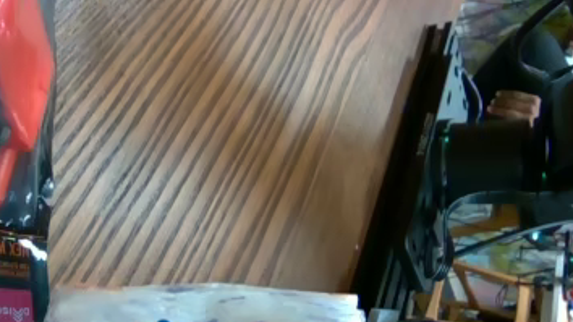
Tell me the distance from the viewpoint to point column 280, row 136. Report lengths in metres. 0.271 metres, roughly.
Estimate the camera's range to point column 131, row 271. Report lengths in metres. Roughly 0.180 metres from the viewpoint.
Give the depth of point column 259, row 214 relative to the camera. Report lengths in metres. Maybe 0.253 metres.
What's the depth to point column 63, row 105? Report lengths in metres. It's about 0.159 metres away.
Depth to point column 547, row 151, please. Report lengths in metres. I'd estimate 0.360 metres.
